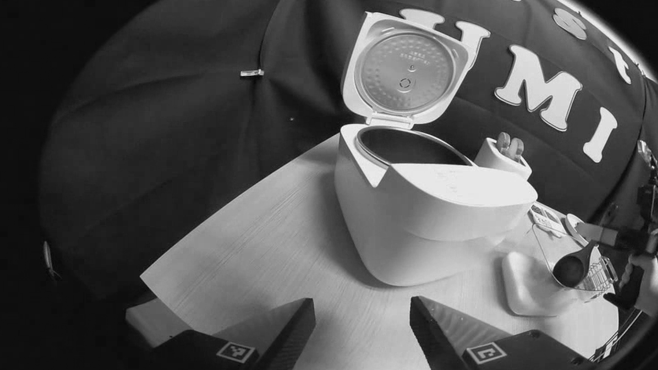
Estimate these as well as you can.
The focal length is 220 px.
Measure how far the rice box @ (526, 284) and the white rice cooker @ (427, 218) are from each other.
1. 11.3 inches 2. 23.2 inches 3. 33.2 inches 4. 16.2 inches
1. 11.3 inches
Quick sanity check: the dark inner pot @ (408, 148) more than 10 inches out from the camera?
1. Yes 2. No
1. Yes
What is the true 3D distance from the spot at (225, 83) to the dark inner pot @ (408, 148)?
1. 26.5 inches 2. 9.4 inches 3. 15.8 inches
1. 26.5 inches
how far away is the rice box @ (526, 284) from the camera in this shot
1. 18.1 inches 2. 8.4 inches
2. 8.4 inches
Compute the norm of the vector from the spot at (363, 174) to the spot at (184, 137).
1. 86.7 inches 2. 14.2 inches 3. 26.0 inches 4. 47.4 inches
3. 26.0 inches
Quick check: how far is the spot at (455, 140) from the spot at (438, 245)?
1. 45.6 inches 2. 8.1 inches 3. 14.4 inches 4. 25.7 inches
4. 25.7 inches
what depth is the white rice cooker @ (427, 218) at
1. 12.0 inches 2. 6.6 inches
2. 6.6 inches
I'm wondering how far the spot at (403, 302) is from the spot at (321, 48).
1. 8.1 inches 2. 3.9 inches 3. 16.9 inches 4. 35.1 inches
4. 35.1 inches
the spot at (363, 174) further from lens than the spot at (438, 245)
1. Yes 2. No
1. Yes
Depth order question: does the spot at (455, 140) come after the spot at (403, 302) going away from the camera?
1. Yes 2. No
1. Yes
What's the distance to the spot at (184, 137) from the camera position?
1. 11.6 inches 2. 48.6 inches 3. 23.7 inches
3. 23.7 inches
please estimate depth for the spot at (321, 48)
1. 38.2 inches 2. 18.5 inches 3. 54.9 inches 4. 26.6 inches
4. 26.6 inches
